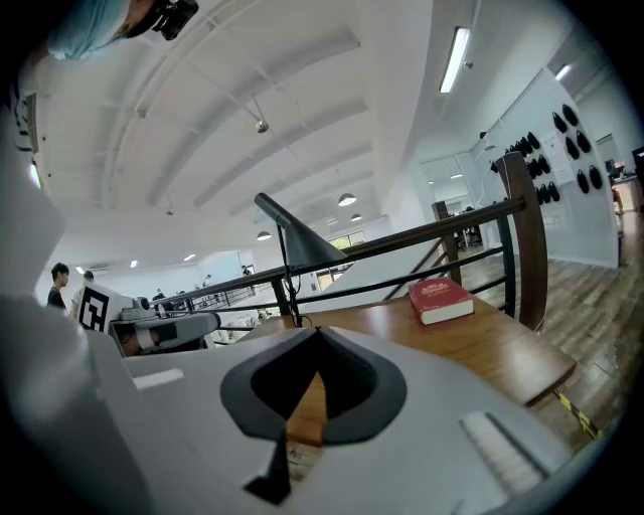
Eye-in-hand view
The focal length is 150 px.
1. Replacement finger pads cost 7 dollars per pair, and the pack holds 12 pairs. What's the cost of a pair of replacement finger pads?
A pair costs 7 dollars.
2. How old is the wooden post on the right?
I can't tell its age from a photo.
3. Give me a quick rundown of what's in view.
A thick red book and a dark desk lamp sit on a wooden table next to a railing, in a large white room with ceiling lights. Rows of dark oval items hang on a white wall to the right, and people are visible at the far left. The gripper's black fingers are in the foreground.
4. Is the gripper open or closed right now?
It looks closed, tips together.
5. Taking depth into account, what's the distance between the lamp seen at [298, 243] and the surface at [201, 228] (meters)? Digits only.
6.5
